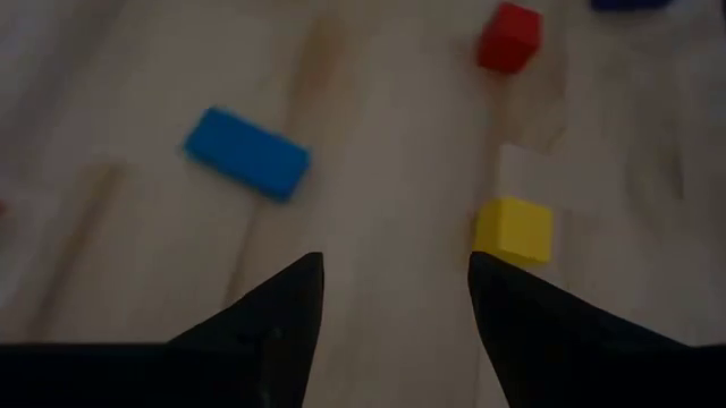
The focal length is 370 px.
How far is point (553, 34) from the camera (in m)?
0.284
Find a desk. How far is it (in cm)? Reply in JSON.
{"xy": [374, 170], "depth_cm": 22.2}
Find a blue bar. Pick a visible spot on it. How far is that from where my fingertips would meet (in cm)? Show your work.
Where the fingertips would meet: pixel (399, 271), depth ≈ 11.0 cm
Blue bar: pixel (246, 152), depth ≈ 19.4 cm
Forward = object depth − fingertip depth = 19.4 − 11.0 = 8.4 cm
Right of the fingertips ≈ -7.3 cm
Down from the fingertips ≈ -4.8 cm
Distance = √(forward² + right² + down²) = √(8.4² + (-7.3)² + (-4.8)²) = 12.1 cm
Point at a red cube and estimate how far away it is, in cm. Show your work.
Location: (507, 36)
Edge pixels: (483, 30), (538, 49)
Apparent size = √((538 − 483)² + (49 − 30)²) = 58 px
Actual size ≈ 3.9 cm
Distance = focal length × actual size / apparent size = 370 × 3.9 / 58 = 24.9 cm
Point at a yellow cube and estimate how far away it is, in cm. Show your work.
Location: (513, 230)
Edge pixels: (474, 220), (551, 242)
Apparent size = √((551 − 474)² + (242 − 220)²) = 80 px
Actual size ≈ 4.3 cm
Distance = focal length × actual size / apparent size = 370 × 4.3 / 80 = 19.9 cm
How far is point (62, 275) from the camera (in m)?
0.175
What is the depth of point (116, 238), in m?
0.184
